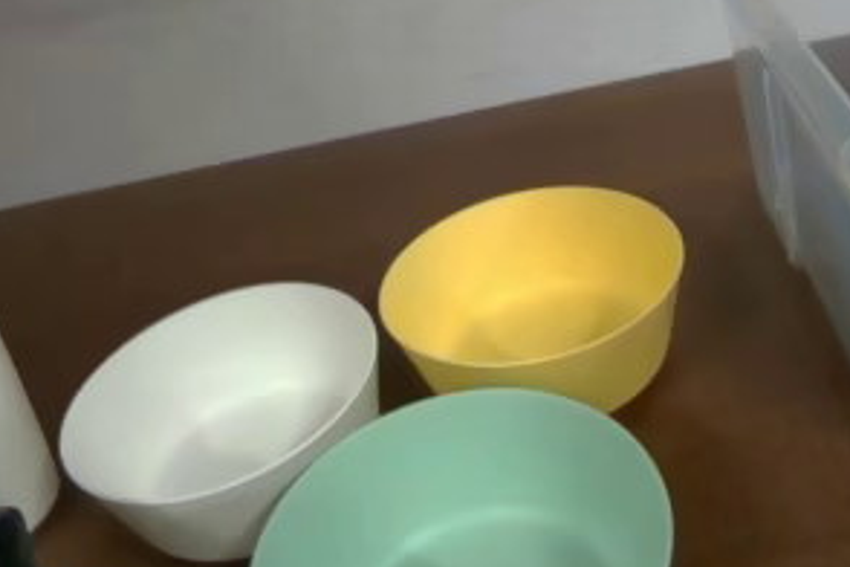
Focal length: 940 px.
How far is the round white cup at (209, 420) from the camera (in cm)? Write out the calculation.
True span ≈ 11.6 cm
Endpoints: (122, 516), (329, 290)
Span in pixels = √((329 - 122)² + (516 - 290)²) = 306 px
Depth = focal length × true span / span in pixels = 940 × 11.6 / 306 = 35.6 cm
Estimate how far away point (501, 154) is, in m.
0.565
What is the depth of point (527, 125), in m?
0.595
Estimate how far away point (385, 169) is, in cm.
58.5
